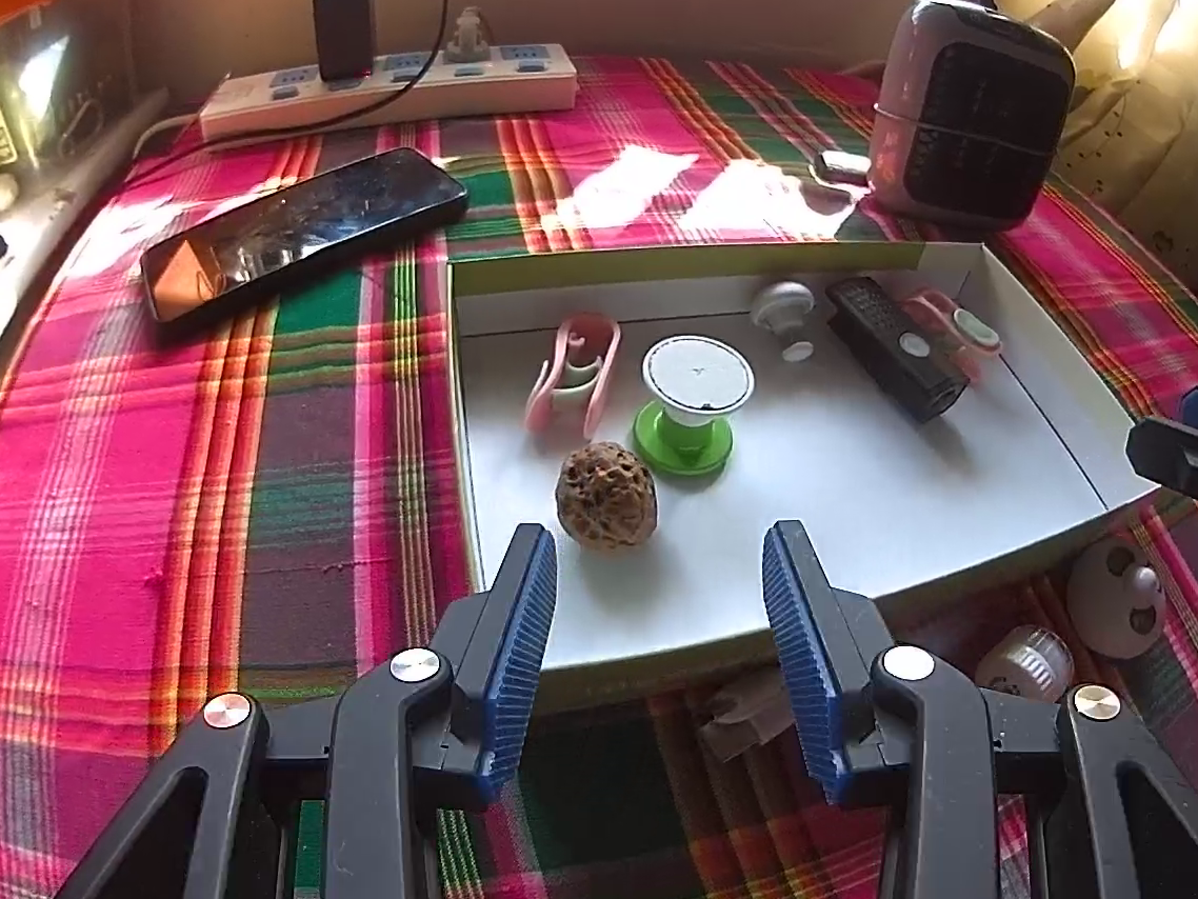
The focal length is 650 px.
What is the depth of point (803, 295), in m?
0.24
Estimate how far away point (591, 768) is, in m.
0.14
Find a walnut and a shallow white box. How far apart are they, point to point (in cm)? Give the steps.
Walnut: pixel (606, 493), depth ≈ 16.5 cm
Shallow white box: pixel (911, 512), depth ≈ 20.5 cm
Difference across the image ≈ 10.0 cm
Depth difference = 20.5 - 16.5 = 4.0 cm
Total distance = √(difference across the image² + depth difference²) = √(10.0² + 4.0²) = 10.8 cm
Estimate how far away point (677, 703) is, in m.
0.15
